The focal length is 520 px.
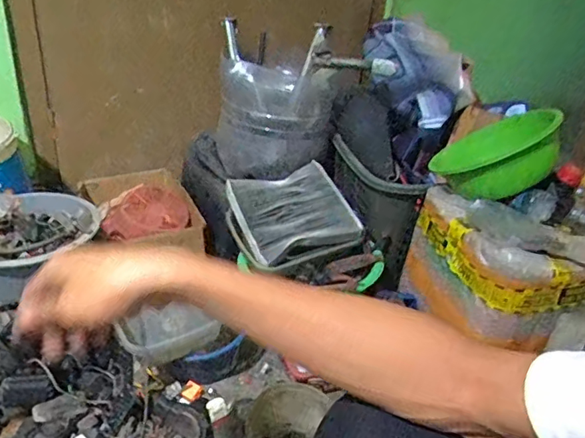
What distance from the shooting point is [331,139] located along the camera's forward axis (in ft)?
3.728

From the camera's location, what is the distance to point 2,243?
0.853m

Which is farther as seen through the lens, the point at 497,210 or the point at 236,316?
the point at 497,210

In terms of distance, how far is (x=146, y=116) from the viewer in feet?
3.918

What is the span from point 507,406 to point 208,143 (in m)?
0.982

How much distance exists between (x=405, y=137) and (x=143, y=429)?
0.760 metres

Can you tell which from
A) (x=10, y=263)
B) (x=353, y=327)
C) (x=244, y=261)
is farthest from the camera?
(x=244, y=261)

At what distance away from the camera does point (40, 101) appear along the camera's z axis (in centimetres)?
110.5

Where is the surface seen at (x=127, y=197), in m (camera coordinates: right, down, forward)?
(-0.363, -0.048, 1.152)

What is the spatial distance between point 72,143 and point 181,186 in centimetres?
26.3

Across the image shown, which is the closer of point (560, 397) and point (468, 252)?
point (560, 397)

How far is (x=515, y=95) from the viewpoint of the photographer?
1.528m

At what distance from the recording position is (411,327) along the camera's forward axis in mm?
368

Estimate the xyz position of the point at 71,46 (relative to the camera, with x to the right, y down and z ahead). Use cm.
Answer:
(-45.0, -35.3, 106.6)

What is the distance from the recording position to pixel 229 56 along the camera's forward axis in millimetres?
1087

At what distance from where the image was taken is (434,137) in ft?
3.710

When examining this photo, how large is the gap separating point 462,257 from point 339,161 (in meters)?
0.345

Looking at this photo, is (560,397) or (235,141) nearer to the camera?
(560,397)

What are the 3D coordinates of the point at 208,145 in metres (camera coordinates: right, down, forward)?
(-0.195, -0.171, 1.217)

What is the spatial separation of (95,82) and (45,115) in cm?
12.8

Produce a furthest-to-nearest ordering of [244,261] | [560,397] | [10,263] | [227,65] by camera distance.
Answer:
[227,65], [244,261], [10,263], [560,397]

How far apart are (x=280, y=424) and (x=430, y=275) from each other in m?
0.376

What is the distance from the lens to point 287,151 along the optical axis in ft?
3.598
